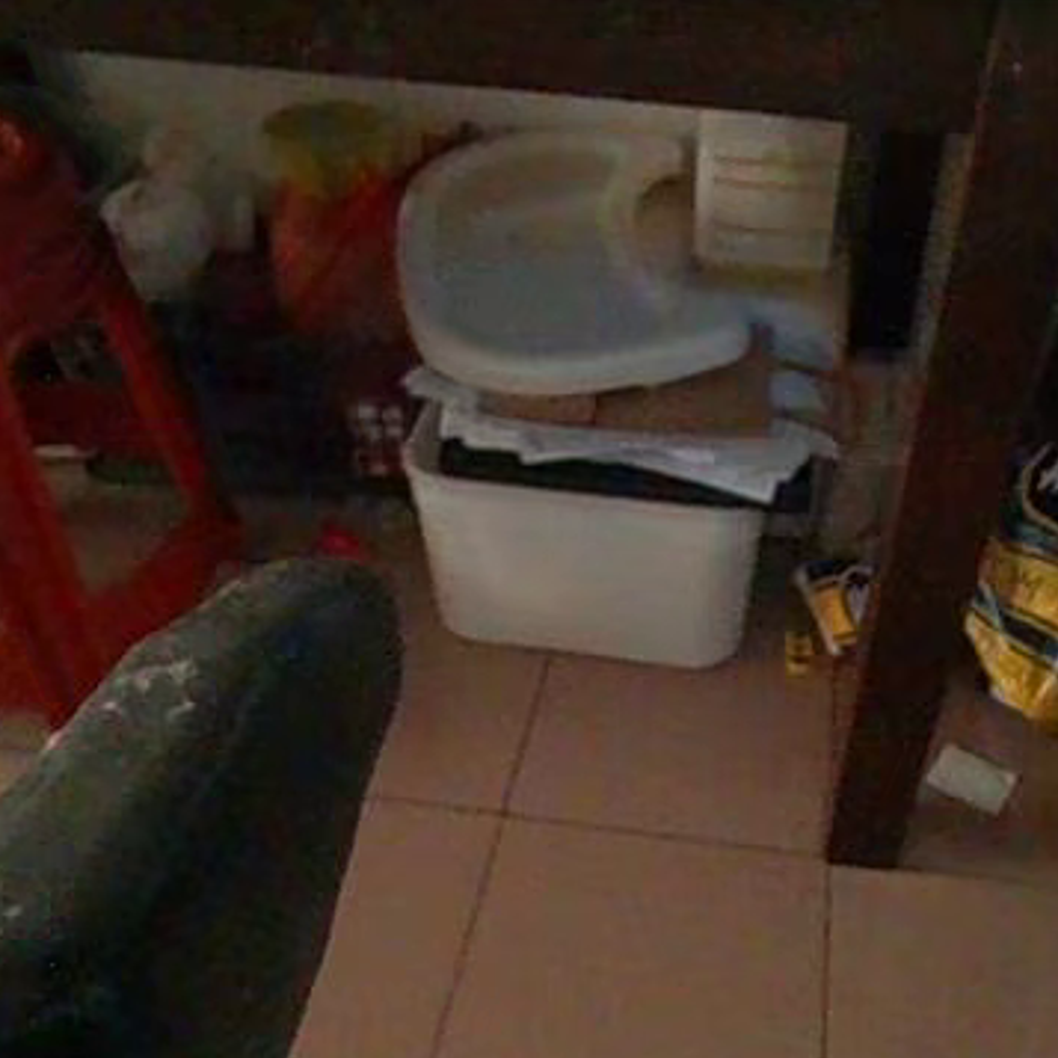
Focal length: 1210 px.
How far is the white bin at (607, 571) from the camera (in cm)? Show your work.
Actual span: about 29.3 cm
Endpoints: (420, 513), (745, 615)
Apparent span = sqrt((745 - 420)^2 + (615 - 513)^2) = 341 px
Depth = focal length * actual span / apparent span = 1210 * 29.3 / 341 = 104.0 cm
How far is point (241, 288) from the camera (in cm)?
114.6
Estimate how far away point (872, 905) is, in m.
0.937
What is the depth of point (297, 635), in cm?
8.0
